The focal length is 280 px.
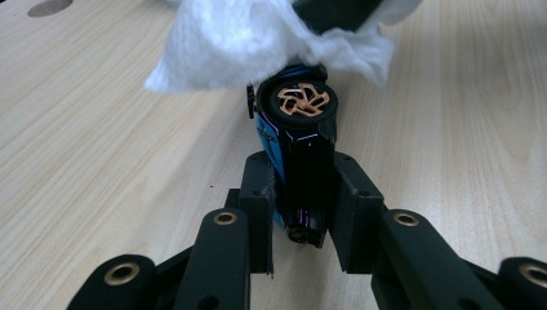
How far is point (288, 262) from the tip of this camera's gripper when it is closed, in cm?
4.1

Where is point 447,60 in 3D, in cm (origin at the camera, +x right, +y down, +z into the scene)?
(12.2, -6.7, 19.6)

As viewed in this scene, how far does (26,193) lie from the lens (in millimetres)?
161

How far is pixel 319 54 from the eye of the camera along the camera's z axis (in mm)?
86

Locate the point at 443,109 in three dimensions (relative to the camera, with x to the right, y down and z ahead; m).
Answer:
(0.103, -0.028, 0.169)

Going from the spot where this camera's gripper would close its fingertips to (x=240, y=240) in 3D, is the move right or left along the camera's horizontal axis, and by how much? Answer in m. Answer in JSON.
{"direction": "left", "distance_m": 0.017}

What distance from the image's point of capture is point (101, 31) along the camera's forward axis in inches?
10.73

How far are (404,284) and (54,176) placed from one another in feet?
0.63

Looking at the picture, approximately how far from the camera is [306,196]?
86 millimetres

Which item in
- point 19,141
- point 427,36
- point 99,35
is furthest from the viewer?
point 99,35

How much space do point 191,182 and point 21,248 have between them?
0.292 feet

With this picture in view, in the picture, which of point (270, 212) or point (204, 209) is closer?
point (270, 212)

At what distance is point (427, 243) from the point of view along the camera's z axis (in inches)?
2.40

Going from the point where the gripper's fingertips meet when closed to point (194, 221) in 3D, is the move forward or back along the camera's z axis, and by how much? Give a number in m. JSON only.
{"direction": "forward", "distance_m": 0.026}

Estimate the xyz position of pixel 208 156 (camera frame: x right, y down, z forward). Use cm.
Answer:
(-3.8, 0.1, 16.4)

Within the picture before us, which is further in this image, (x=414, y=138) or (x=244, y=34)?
(x=414, y=138)

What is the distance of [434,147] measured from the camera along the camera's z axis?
0.15 m

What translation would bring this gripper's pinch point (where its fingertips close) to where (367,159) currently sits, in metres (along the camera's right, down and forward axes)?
(0.041, -0.005, 0.038)

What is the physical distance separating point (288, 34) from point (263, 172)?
0.135 feet

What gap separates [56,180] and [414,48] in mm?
256

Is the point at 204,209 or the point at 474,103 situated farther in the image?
the point at 474,103

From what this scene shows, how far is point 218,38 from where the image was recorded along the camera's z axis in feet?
0.27

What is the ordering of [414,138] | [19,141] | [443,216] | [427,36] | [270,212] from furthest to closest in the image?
[427,36], [19,141], [414,138], [443,216], [270,212]

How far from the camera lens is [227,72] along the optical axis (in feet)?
0.28

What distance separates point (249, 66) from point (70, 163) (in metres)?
0.15

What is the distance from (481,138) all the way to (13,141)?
29.3 cm

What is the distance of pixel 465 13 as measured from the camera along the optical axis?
0.23m
